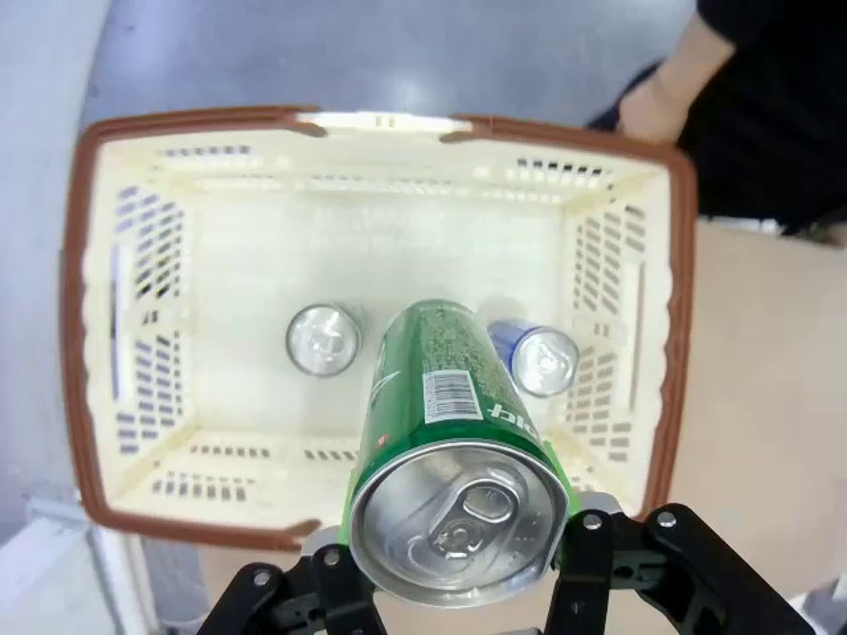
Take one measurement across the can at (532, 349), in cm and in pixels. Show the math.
True size ≈ 4.8 cm
Edges: (524, 389), (537, 326)
Size in pixels = √((537 - 524)² + (389 - 326)²) = 64 px
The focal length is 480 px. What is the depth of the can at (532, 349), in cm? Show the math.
Depth = focal length × true size / size in pixels = 480 × 4.8 / 64 = 36.0 cm
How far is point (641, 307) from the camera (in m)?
0.309
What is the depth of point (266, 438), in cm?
43.4
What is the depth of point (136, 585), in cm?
137.7
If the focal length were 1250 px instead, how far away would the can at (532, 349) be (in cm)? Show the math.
Depth = focal length × true size / size in pixels = 1250 × 4.8 / 64 = 93.8 cm
